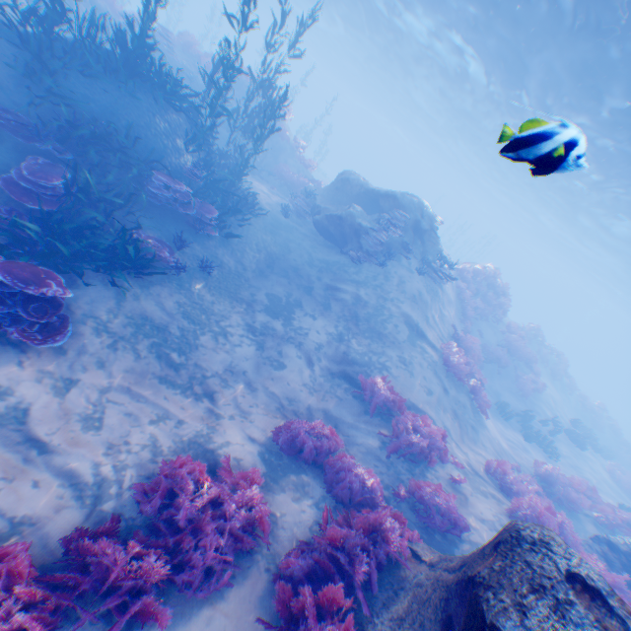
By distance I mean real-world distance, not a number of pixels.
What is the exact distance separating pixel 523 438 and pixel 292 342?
14.7m

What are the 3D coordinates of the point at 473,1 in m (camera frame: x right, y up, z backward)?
(7.42, 14.72, -14.79)

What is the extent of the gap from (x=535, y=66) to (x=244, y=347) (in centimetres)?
1971

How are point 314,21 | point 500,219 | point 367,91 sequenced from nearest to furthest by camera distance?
point 314,21 < point 367,91 < point 500,219

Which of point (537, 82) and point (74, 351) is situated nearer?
point (74, 351)

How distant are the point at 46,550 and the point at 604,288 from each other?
6708 centimetres

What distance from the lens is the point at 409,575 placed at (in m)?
4.87

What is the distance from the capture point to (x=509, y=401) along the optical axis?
60.4 feet

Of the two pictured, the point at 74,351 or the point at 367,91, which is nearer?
the point at 74,351

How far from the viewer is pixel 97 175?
27.9ft

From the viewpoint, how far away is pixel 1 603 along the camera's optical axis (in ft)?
11.0

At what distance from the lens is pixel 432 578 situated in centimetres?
469

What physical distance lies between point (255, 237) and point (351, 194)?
7.25 m

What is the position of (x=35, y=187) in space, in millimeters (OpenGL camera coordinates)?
(-6018, 2749, -6793)

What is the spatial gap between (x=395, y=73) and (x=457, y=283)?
25894mm

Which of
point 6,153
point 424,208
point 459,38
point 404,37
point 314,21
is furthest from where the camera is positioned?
point 404,37

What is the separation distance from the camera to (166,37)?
1706 cm

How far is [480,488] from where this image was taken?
828 cm

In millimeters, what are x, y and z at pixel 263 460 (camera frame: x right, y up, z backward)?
(-1088, -3056, -6629)

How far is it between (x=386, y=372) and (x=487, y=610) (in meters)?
7.73

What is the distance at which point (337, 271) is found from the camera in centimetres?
1286

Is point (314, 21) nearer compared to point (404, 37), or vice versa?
point (314, 21)

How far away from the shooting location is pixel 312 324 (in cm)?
1078
